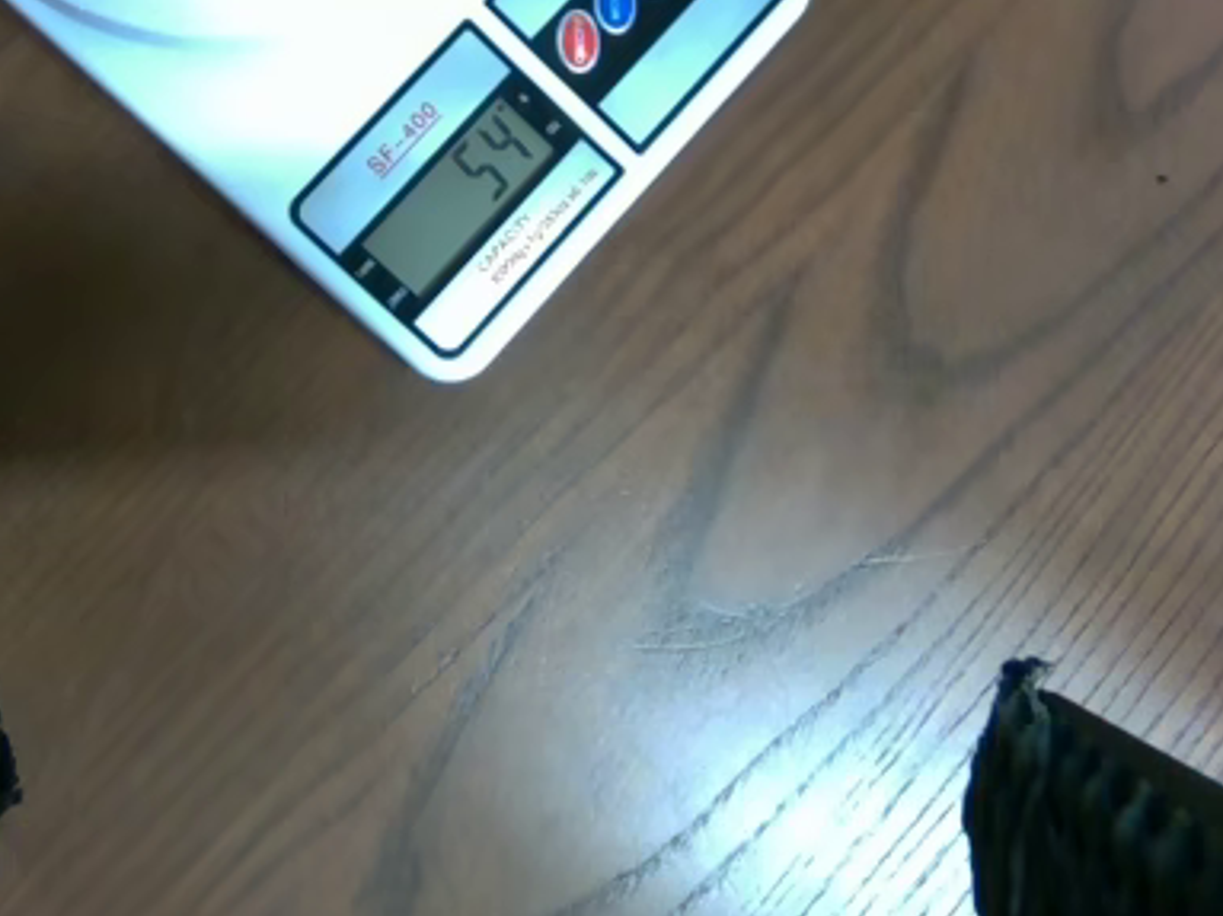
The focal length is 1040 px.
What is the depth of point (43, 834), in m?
0.256
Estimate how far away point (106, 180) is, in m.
0.272
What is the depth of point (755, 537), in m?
0.278
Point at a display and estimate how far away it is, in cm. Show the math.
Position in the image: (470, 186)
Edge pixels: (390, 274), (529, 124)
Span in the image = sqrt((529 - 390)^2 + (274 - 124)^2) = 205 px
Physical span ≈ 5.2 cm
Depth = focal length * physical span / span in the image = 1040 * 5.2 / 205 = 26.4 cm
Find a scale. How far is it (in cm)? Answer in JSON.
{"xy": [435, 71], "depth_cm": 26.0}
